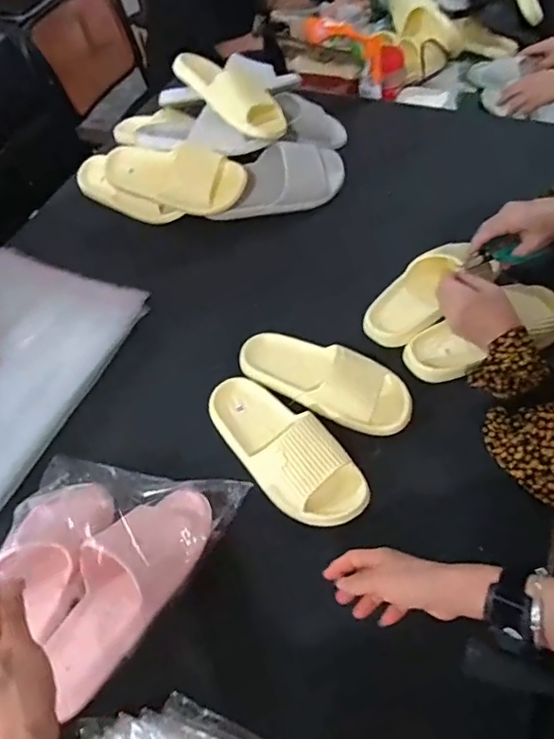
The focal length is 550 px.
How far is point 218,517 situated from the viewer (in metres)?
0.617

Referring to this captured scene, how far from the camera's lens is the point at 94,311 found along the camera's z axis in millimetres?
849

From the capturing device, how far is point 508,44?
1449 mm

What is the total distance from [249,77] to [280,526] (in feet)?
2.502

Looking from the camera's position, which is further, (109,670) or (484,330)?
(484,330)

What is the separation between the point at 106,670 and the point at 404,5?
5.475 feet

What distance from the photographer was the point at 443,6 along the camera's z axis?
1485 millimetres

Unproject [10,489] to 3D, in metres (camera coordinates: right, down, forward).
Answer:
(-0.334, 0.150, 0.686)

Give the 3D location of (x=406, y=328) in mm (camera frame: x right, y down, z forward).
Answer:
(190, -60, 801)

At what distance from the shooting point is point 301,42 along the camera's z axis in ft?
3.870

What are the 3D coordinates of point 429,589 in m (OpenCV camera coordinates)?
(0.135, 0.194, 0.483)

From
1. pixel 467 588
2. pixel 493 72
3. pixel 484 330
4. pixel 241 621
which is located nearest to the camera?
pixel 467 588

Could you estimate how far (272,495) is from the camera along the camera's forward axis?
0.666 metres

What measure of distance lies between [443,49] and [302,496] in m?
1.332

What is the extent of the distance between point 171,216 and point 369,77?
594 millimetres

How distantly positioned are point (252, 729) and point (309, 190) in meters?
0.821

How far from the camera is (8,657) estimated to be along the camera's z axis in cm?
35.9

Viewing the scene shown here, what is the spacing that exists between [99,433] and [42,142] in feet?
2.829

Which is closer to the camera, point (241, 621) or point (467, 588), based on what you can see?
point (467, 588)

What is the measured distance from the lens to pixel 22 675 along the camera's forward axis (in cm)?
35.2

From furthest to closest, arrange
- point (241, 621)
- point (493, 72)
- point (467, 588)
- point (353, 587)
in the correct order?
point (493, 72) > point (241, 621) > point (353, 587) > point (467, 588)

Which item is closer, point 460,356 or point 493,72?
point 460,356

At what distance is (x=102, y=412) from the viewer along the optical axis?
0.809 m
